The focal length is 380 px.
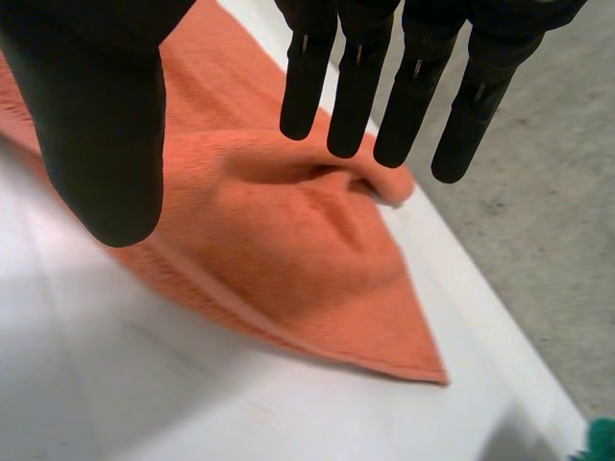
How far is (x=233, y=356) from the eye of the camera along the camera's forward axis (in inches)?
7.18

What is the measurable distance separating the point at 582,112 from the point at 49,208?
57.6cm

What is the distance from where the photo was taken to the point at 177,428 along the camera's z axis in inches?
5.76

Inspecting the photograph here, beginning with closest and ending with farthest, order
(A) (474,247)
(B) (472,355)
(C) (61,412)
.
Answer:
1. (C) (61,412)
2. (B) (472,355)
3. (A) (474,247)

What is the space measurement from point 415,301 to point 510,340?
21.8 cm

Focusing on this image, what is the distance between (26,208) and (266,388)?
13.3cm

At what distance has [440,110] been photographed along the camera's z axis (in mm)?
585

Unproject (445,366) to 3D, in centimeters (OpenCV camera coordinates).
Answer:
(11.6, 11.4, 30.9)

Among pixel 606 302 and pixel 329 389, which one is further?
pixel 606 302

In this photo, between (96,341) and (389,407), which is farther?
(389,407)

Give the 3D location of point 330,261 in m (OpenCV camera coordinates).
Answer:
(0.018, 0.024, 0.263)

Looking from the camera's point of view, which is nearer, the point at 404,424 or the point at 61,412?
the point at 61,412

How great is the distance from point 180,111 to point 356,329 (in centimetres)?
20.0

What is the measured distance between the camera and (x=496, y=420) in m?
0.314

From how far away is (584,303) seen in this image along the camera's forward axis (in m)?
0.483

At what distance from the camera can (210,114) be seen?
0.962 ft

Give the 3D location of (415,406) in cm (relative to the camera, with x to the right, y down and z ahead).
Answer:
(7.5, 12.1, 25.3)

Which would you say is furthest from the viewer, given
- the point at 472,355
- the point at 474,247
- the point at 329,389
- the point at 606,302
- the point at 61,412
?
the point at 474,247

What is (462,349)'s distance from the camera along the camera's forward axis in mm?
351

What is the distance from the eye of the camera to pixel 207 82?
0.312 m

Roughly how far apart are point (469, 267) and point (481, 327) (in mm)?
129

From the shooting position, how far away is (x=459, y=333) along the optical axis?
14.41 inches

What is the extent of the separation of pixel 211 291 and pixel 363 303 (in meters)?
0.125
